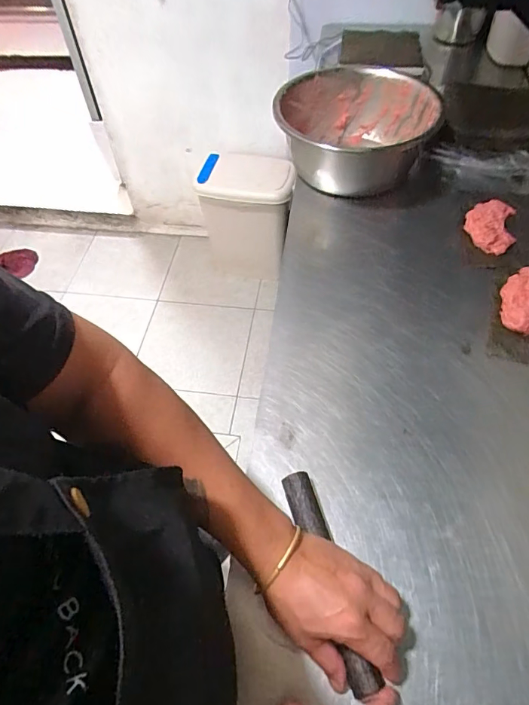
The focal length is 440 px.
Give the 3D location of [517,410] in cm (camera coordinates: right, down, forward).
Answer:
(32.0, 7.4, 56.1)

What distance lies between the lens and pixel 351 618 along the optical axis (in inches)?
14.18

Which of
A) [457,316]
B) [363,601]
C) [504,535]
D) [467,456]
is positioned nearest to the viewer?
[363,601]

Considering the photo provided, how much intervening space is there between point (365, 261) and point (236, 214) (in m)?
1.147

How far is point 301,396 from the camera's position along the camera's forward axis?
1.902 ft

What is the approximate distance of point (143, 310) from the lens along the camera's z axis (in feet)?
5.741

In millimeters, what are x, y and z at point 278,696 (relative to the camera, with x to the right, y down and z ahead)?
(12, 308, 397)

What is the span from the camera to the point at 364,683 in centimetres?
38.4

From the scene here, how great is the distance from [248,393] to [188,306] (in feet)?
1.559

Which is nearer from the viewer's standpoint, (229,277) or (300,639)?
(300,639)

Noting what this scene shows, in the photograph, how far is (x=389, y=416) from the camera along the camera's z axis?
562 millimetres

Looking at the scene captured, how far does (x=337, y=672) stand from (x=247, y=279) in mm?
1525

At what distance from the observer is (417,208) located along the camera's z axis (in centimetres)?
81.2

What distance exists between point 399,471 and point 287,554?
0.637ft

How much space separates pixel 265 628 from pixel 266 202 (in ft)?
4.268

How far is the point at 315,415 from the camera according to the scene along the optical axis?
1.852 feet

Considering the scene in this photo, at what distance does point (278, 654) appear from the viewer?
1.366 ft

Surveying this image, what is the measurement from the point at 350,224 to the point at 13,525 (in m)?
0.731

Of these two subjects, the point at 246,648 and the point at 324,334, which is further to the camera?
the point at 324,334

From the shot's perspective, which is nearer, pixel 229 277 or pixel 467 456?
pixel 467 456

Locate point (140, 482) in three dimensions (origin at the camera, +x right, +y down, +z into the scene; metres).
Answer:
(-0.077, 0.081, 0.277)

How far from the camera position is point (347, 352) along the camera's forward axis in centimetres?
62.0

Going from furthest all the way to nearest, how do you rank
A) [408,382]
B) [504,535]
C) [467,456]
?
[408,382], [467,456], [504,535]
